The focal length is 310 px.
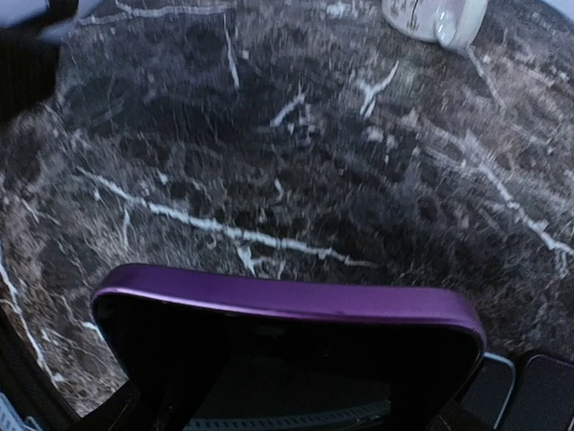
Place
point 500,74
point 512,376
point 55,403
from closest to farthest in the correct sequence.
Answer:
1. point 512,376
2. point 55,403
3. point 500,74

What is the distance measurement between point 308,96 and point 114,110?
19.4 centimetres

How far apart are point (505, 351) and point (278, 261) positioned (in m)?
0.177

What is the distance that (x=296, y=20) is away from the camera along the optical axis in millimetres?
268

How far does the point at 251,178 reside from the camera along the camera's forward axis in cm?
22.4

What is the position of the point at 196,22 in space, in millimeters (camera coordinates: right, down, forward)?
(-92, -217, 290)

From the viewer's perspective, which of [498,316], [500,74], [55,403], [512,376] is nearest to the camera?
[512,376]

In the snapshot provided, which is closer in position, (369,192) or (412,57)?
(369,192)

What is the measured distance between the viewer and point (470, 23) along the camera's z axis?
0.163 m

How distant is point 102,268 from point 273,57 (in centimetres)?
23.5

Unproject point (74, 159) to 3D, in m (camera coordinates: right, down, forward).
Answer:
(-0.206, -0.057, 0.260)

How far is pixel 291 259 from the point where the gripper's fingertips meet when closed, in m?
0.111

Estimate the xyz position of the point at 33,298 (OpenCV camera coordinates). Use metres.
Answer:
(-0.237, 0.079, 0.224)

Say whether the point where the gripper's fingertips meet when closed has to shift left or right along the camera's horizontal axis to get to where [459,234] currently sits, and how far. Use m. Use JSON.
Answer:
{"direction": "right", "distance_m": 0.126}

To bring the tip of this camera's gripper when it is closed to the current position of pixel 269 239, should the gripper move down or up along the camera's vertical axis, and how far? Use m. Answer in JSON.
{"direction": "up", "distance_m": 0.036}

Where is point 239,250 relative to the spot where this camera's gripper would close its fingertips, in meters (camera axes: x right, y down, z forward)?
(-0.028, -0.028, 0.116)

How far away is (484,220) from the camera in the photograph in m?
0.189

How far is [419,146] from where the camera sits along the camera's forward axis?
21.2cm

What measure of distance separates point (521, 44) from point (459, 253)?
26.1 cm

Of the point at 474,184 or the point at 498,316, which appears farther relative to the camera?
the point at 474,184

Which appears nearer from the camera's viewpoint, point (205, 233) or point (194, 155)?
point (205, 233)

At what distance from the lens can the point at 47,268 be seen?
231 mm

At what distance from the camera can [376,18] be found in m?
0.256

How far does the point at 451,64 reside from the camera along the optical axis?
0.753 feet

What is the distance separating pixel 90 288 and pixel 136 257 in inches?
2.14

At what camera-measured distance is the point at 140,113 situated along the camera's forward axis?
10.27 inches

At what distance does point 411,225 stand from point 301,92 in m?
0.137
